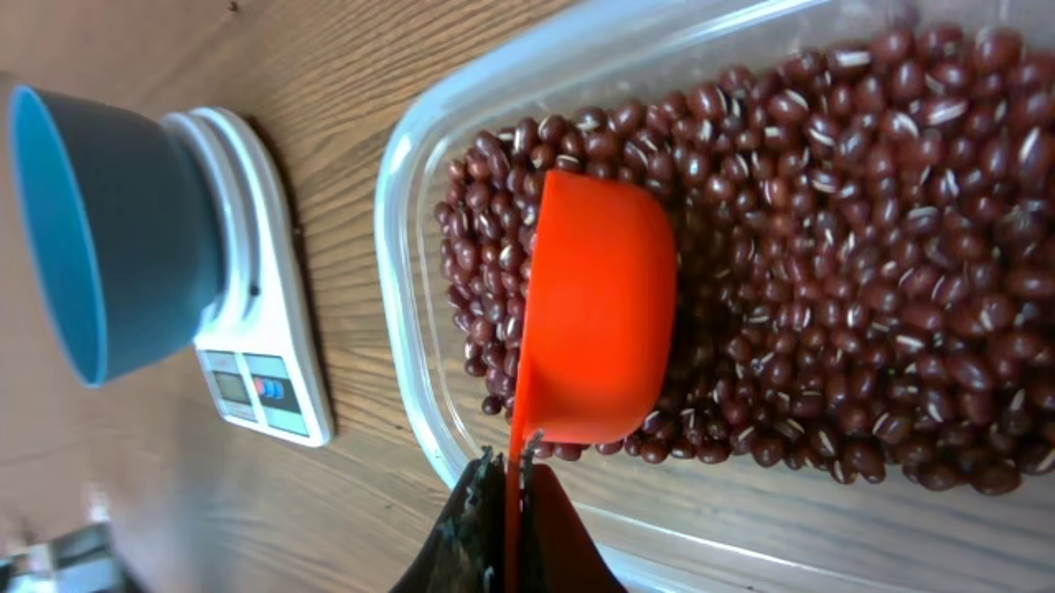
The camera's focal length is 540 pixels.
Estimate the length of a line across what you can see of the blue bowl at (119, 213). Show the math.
Real size ≈ 13.9 cm
Edges: (91, 102), (156, 361)
Size in the image = √((156 - 91)² + (361 - 102)²) = 267 px
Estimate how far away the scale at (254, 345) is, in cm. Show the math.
Real size ≈ 21.5 cm
Edges: (206, 108), (274, 435)
Size in the image = √((274 - 206)² + (435 - 108)²) = 334 px
Depth = focal length × real size / size in the image = 540 × 21.5 / 334 = 34.8 cm
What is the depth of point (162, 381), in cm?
57.3
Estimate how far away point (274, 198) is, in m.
0.310
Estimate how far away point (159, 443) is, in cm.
62.6
